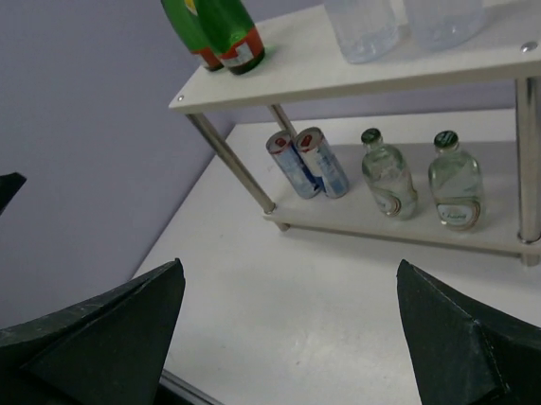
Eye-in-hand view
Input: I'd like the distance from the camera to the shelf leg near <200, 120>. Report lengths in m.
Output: 0.586 m
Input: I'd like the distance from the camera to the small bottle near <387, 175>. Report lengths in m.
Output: 0.522 m
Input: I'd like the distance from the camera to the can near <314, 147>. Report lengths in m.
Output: 0.603 m
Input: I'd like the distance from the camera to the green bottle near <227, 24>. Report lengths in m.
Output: 0.460 m
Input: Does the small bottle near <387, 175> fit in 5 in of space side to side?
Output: yep
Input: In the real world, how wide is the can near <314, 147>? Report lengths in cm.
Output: 4.8 cm
